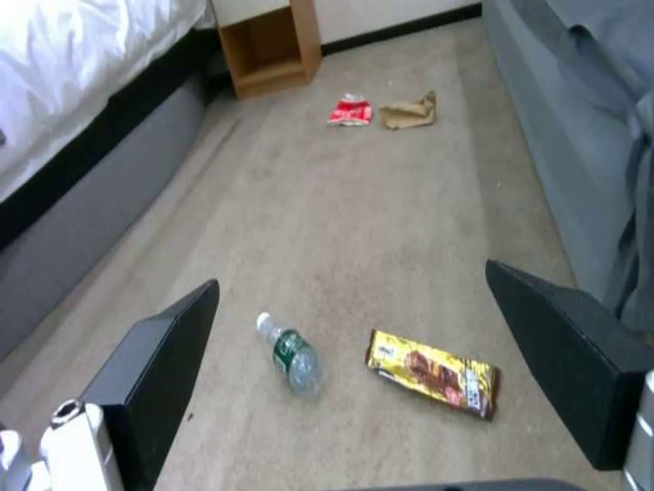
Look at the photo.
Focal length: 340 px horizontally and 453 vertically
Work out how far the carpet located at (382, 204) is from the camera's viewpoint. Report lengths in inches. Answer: 34.1 inches
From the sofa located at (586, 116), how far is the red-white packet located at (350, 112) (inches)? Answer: 33.8 inches
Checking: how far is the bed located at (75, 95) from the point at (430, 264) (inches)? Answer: 39.5 inches
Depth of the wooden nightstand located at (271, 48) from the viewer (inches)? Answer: 73.9 inches
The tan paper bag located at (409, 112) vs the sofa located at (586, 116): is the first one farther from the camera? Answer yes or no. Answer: Yes
